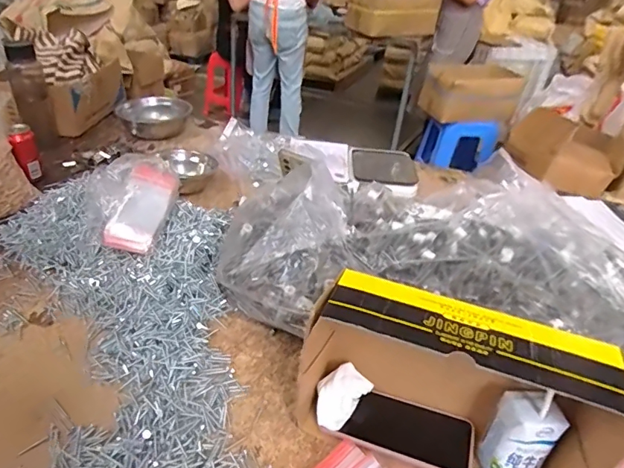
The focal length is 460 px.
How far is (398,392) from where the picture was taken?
1.867ft

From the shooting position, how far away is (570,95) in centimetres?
258.3

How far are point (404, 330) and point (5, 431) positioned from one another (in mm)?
458

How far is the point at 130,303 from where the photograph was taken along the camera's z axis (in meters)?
0.633

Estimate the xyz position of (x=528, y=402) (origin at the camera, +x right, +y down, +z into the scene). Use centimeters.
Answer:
(21.3, 17.2, 49.0)

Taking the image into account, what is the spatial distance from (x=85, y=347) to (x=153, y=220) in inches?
9.48

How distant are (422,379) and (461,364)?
0.051 meters

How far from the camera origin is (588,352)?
18.00 inches

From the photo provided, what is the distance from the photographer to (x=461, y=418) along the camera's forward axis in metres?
0.554

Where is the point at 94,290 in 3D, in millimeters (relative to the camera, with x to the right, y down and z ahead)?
(-332, 86, 656)

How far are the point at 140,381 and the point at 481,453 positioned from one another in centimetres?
40.7

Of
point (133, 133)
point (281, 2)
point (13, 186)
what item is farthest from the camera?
point (281, 2)

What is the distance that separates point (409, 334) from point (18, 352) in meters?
0.508

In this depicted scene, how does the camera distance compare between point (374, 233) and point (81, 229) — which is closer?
point (374, 233)

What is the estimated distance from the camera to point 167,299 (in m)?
0.620

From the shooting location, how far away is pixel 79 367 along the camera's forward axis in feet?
1.818

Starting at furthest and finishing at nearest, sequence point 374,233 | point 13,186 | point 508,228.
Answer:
point 13,186 > point 508,228 > point 374,233

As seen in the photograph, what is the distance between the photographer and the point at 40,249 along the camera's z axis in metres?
0.714

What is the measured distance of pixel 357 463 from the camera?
0.487 meters

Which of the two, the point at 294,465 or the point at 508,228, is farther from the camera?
the point at 508,228

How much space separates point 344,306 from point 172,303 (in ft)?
0.914

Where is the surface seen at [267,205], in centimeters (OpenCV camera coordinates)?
(-7.3, -4.3, 72.9)

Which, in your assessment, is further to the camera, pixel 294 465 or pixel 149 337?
pixel 149 337
